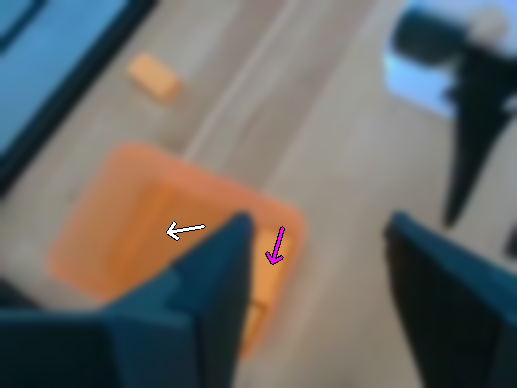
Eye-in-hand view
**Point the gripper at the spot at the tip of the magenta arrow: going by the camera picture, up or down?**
down

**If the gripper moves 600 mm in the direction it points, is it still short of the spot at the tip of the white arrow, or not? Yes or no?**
No.

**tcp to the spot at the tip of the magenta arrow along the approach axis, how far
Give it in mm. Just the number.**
220

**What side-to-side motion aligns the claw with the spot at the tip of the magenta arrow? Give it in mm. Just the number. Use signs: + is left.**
16

